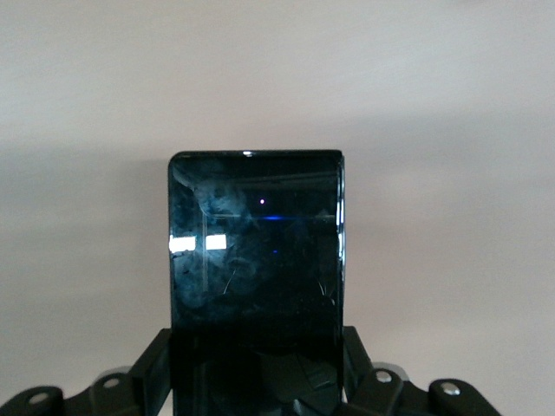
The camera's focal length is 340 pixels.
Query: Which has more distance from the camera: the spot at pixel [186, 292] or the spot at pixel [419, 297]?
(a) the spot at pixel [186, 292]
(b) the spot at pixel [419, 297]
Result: b
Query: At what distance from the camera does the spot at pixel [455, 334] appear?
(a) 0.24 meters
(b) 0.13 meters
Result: a
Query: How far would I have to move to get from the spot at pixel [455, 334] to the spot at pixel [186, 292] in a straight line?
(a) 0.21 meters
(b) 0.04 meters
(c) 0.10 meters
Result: a
